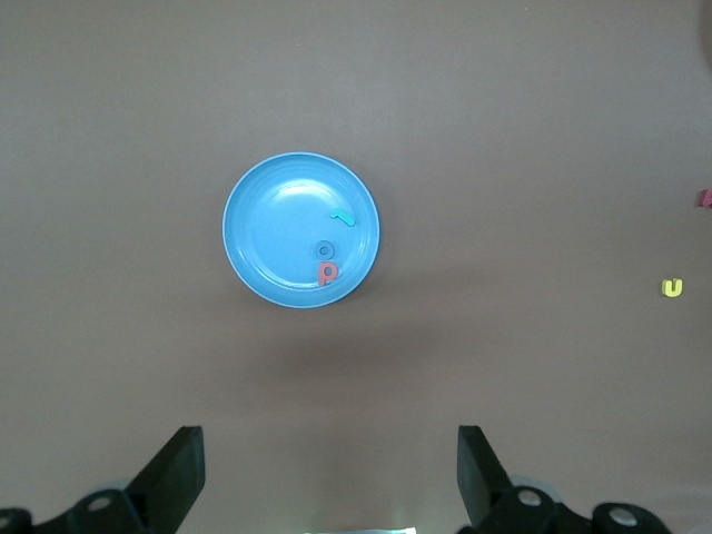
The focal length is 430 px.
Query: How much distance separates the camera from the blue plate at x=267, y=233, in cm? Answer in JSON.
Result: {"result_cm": 56.2}
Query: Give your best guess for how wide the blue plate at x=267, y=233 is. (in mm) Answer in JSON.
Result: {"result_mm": 198}
